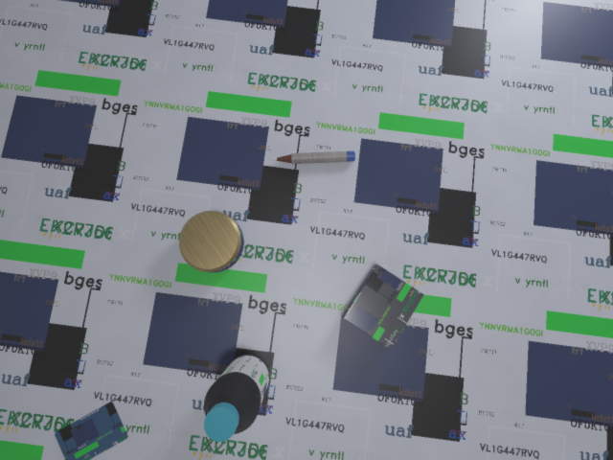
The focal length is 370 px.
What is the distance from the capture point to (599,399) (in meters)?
0.507

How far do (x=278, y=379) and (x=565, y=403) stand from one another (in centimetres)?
39.8

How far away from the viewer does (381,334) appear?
19.28 inches

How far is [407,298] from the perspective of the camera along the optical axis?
0.497 metres

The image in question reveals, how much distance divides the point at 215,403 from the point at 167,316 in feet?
0.654

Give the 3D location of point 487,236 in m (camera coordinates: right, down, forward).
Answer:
(0.265, 0.009, 0.537)

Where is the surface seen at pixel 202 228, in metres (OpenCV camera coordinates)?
(-0.142, -0.002, 0.501)

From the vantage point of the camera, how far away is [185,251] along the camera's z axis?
496mm

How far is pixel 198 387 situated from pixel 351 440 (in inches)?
8.72

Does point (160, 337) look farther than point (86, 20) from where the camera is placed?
No

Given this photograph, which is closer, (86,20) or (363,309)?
(363,309)

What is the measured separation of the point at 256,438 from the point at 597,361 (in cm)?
48.6

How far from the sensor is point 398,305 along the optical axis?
19.50 inches

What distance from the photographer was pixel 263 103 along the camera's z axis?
0.563m

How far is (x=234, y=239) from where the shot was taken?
499mm

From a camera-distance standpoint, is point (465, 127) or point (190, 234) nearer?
point (190, 234)

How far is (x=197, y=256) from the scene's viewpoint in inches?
19.50

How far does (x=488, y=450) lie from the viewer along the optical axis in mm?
497

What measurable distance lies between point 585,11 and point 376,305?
58.1 cm

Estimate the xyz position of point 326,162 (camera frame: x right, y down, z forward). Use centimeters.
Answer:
(2.9, -10.0, 54.3)

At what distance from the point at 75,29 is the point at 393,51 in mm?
502
